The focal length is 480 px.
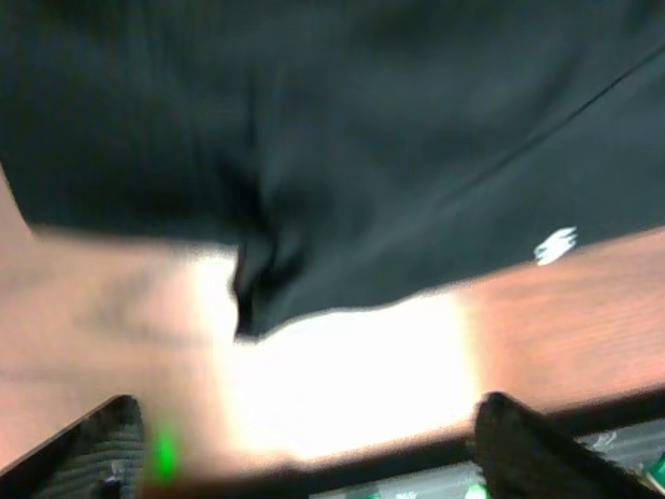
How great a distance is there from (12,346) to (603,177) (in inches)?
10.83

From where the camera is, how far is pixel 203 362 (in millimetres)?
238

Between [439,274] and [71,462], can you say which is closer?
[71,462]

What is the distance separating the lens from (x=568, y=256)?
0.242 metres

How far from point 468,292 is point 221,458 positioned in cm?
18.2

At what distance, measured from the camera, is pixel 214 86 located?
0.512ft

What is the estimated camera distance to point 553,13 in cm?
16.7

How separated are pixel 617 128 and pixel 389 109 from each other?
100mm

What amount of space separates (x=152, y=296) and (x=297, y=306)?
6.6 centimetres

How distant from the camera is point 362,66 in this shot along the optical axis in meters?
0.165

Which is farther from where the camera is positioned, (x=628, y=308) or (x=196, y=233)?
(x=628, y=308)

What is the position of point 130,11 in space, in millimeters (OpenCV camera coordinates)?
(-60, -71, 138)

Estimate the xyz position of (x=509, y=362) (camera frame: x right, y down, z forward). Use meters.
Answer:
(0.104, 0.067, 0.286)

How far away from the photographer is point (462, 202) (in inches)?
7.90

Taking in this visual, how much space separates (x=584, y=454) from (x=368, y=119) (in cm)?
13.3

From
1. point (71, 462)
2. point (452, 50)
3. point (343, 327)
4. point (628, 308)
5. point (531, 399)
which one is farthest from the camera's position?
point (531, 399)

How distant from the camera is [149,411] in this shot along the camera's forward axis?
0.253m

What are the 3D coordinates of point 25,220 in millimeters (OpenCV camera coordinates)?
(-113, -11, 169)

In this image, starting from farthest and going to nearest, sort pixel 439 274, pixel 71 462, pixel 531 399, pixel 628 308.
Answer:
pixel 531 399 > pixel 628 308 > pixel 439 274 > pixel 71 462

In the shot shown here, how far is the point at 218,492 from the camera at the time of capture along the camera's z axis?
316mm

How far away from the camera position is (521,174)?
204 mm

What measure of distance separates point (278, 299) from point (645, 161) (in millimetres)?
169

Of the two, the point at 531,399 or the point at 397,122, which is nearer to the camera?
the point at 397,122
